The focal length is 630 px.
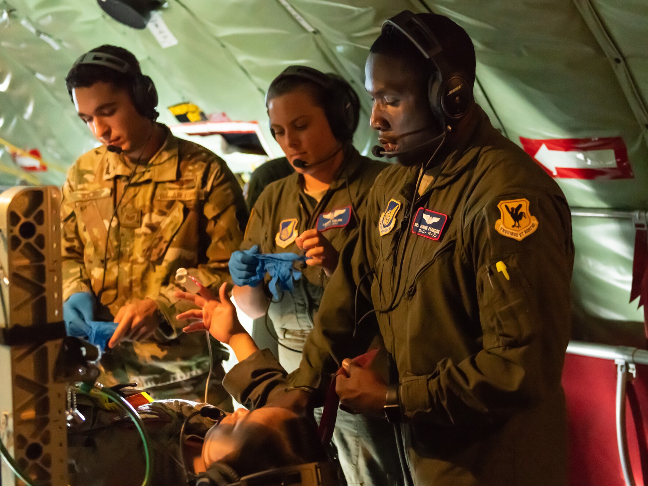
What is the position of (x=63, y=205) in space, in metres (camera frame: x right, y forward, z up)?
(-0.93, 2.23, 0.14)

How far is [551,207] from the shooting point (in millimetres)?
1126

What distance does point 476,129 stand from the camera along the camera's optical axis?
1.28m

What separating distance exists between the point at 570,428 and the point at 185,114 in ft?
9.64

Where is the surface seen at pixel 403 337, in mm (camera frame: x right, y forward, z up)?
(161, 1273, -191)

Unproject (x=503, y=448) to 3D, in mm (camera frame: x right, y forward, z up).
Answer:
(339, 1191, -389)

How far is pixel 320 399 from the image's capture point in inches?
52.5

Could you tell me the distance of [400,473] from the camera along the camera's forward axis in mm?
1797

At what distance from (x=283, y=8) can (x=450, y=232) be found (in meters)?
2.12

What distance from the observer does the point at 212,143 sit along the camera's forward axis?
13.3 ft

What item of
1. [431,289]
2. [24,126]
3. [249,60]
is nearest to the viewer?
[431,289]

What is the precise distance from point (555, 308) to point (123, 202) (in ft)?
5.12

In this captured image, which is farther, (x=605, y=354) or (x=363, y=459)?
(x=605, y=354)

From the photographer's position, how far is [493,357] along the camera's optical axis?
108 cm

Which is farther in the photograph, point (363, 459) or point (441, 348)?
point (363, 459)

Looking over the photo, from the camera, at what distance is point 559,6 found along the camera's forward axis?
6.26 feet

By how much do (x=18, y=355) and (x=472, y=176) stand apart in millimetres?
853

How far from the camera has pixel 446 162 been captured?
4.20 feet

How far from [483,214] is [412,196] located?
0.27 meters

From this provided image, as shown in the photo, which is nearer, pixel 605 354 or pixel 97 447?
pixel 97 447

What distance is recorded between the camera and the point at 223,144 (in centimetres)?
403

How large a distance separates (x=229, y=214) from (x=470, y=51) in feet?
3.61

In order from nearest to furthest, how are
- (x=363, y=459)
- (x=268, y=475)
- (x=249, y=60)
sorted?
(x=268, y=475), (x=363, y=459), (x=249, y=60)
